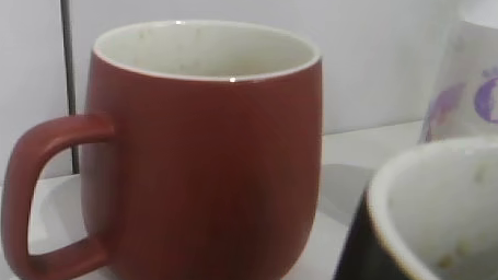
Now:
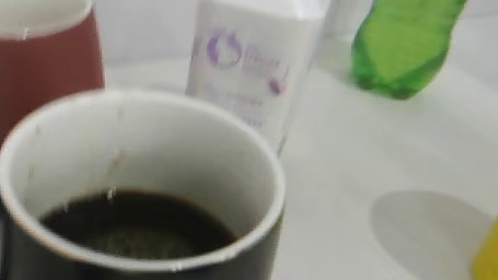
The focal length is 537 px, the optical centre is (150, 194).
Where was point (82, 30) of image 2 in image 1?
[308, 78]
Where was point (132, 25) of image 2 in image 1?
hidden
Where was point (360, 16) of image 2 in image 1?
out of view
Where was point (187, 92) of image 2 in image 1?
hidden
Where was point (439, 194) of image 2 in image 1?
out of view
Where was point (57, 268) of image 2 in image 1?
moved
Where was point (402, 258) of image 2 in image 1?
out of view
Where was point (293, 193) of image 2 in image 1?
out of view
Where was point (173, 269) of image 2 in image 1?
out of view
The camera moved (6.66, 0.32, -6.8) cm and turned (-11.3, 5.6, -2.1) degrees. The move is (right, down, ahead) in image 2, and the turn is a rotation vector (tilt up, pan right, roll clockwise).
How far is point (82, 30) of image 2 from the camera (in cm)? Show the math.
Same point in image 1: (308, 78)
Lens distortion: small
With the camera's turn undone = (308, 78) rotated by (11.3, -5.6, 2.1) degrees = (267, -30)
Shift in x = 267 − 82 = 185 px
Pixels from centre = 267 − 150 = 117 px
Depth = (focal length × move right − pixels from centre × move ahead) ÷ shift = (537 × 6.66 − 117 × (-6.8)) ÷ 185 = (3576.42 − (-795.6)) ÷ 185 = 4372.02 ÷ 185 = 23.6 cm
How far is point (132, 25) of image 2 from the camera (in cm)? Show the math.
Same point in image 1: hidden, so can't triangulate
Estimated depth ≈ 37.2 cm
